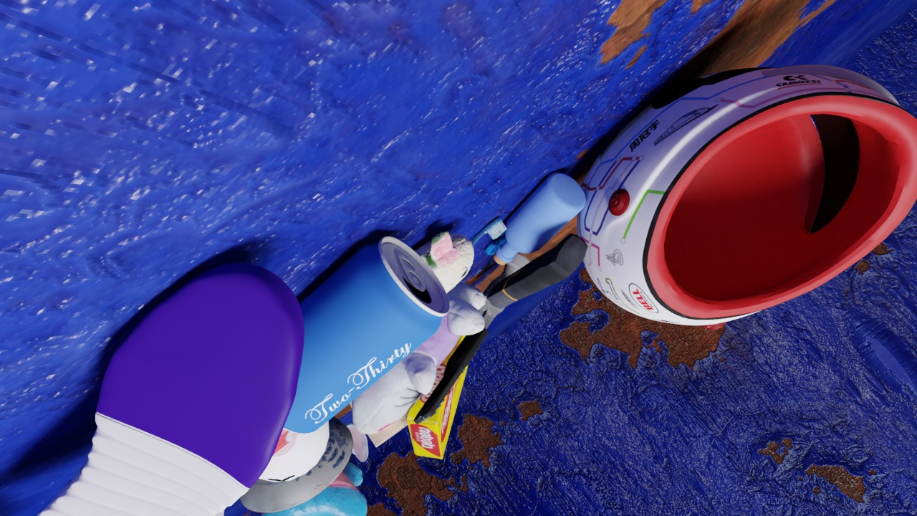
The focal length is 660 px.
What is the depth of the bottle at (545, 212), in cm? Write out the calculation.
Edges: (494, 257), (576, 182)
Actual size ≈ 11.9 cm
Apparent size = √((576 - 494)² + (257 - 182)²) = 111 px
Depth = focal length · actual size / apparent size = 660 · 11.9 / 111 = 70.8 cm
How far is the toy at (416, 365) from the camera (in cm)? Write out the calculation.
Edges: (482, 293), (359, 432)
Actual size ≈ 22.5 cm
Apparent size = √((482 - 359)² + (432 - 293)²) = 186 px
Depth = focal length · actual size / apparent size = 660 · 22.5 / 186 = 79.8 cm
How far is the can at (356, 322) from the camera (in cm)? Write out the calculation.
Edges: (284, 425), (445, 291)
Actual size ≈ 15.1 cm
Apparent size = √((445 - 284)² + (425 - 291)²) = 209 px
Depth = focal length · actual size / apparent size = 660 · 15.1 / 209 = 47.7 cm
